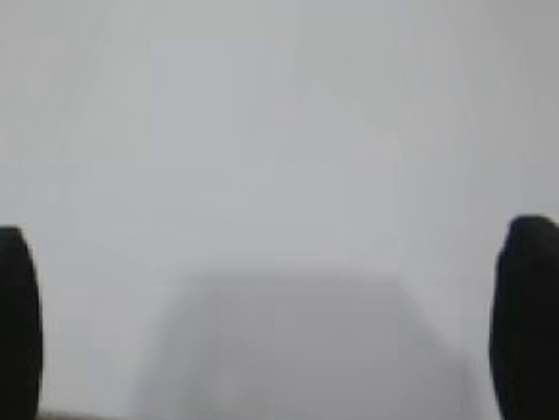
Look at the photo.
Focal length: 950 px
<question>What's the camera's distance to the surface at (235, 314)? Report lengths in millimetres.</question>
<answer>Around 327 mm</answer>
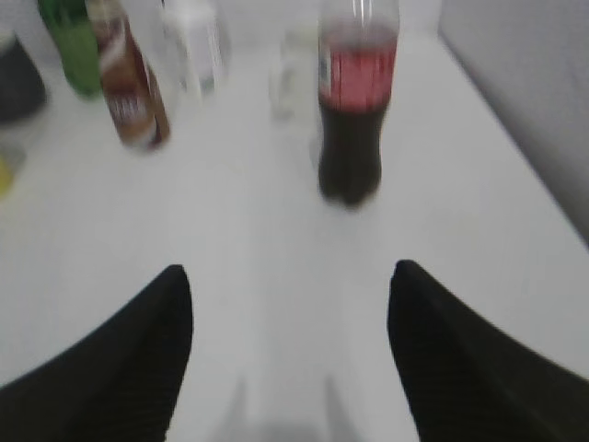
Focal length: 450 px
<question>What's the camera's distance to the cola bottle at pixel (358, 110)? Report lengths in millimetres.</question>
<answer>Around 336 mm</answer>
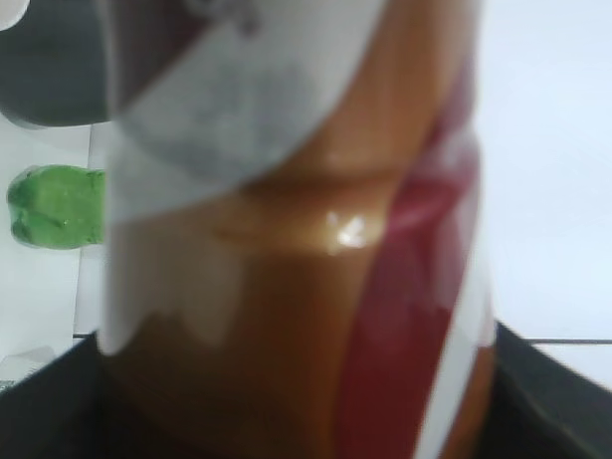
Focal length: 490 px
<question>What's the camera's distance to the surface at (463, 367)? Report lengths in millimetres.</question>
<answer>Around 87 mm</answer>
